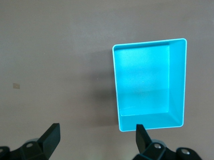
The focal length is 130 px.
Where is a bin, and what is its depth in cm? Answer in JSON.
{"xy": [177, 83], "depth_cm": 48.1}
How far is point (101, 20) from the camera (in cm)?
49.6
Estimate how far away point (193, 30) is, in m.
0.499
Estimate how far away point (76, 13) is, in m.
0.491
